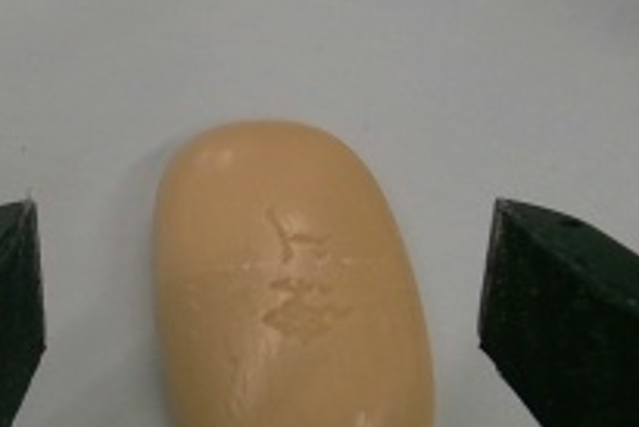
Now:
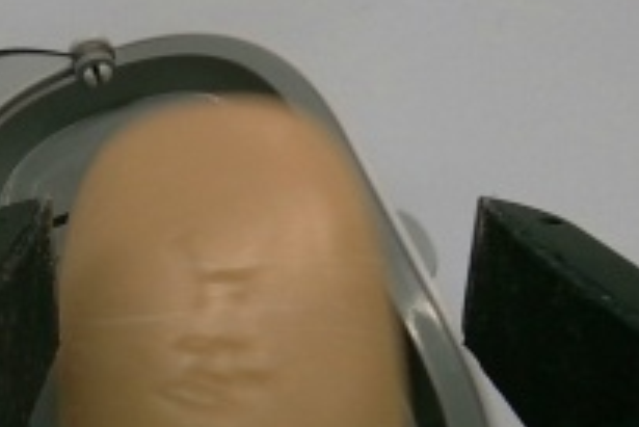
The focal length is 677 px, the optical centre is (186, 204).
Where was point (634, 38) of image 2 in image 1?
out of view
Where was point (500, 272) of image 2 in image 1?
on the gripper
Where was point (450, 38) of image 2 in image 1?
out of view
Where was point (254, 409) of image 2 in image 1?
moved
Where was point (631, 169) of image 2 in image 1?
out of view
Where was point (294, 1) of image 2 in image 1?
out of view
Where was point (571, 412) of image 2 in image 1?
on the gripper
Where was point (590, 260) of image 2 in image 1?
on the gripper
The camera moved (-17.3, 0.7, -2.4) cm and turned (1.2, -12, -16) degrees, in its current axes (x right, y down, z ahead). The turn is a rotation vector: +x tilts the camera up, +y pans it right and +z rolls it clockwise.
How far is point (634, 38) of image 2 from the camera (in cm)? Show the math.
Same point in image 1: out of view, so can't triangulate
Estimated depth: about 22.2 cm
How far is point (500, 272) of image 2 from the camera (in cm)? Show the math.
Same point in image 1: it moves with the camera, so can't triangulate
Estimated depth: about 8.6 cm
